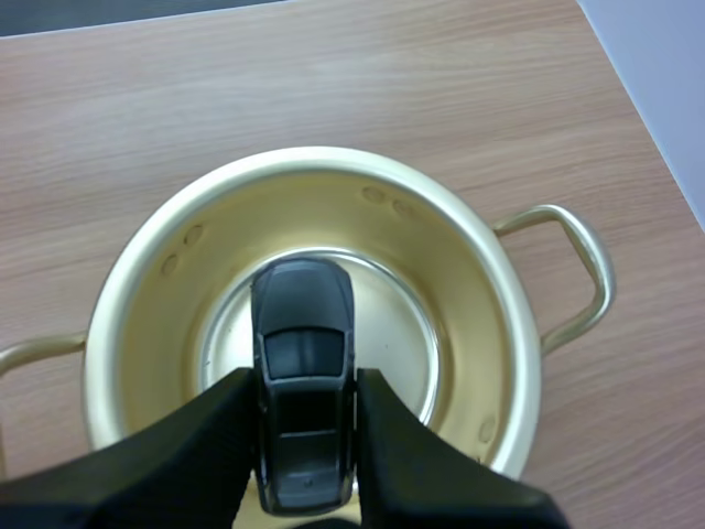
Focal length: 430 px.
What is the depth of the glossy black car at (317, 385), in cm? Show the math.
Real size ≈ 2.3 cm
Edge pixels: (257, 387), (353, 385)
Size in pixels = √((353 - 257)² + (387 - 385)²) = 96 px
Depth = focal length · real size / size in pixels = 430 · 2.3 / 96 = 10.3 cm
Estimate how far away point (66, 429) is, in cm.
20.2
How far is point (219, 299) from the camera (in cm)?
21.2
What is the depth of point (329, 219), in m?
0.210
